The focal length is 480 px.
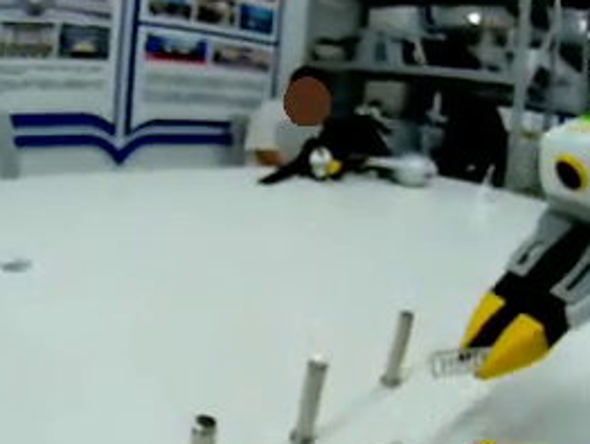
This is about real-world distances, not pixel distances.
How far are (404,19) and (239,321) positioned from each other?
11.711ft

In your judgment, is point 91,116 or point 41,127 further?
point 91,116

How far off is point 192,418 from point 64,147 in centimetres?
212.0

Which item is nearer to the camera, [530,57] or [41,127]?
[41,127]

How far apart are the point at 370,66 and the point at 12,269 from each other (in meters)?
2.50

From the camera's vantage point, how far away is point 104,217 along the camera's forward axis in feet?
2.33

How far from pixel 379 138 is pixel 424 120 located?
1383 millimetres

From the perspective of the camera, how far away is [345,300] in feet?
1.65

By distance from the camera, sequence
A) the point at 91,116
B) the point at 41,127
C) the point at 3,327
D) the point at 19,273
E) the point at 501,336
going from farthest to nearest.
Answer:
the point at 91,116
the point at 41,127
the point at 19,273
the point at 3,327
the point at 501,336

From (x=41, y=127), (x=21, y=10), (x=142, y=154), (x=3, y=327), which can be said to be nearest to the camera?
(x=3, y=327)

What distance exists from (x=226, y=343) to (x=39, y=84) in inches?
79.43

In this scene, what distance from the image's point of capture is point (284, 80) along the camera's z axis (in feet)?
9.53

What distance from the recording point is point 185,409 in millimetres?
288

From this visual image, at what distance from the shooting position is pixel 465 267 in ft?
2.21

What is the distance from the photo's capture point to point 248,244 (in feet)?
2.15

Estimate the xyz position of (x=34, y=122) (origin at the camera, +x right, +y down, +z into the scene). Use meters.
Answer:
(-1.186, -0.472, 1.938)

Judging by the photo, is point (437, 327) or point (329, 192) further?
point (329, 192)

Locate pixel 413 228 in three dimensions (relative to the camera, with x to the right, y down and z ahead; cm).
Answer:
(21.9, 1.2, 86.4)

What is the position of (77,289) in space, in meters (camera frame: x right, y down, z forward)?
(-0.215, 0.068, 0.438)

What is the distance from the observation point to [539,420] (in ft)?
1.01

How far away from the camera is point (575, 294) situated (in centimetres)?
25.5

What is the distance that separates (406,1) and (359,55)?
1.782 feet

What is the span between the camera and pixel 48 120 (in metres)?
1.98
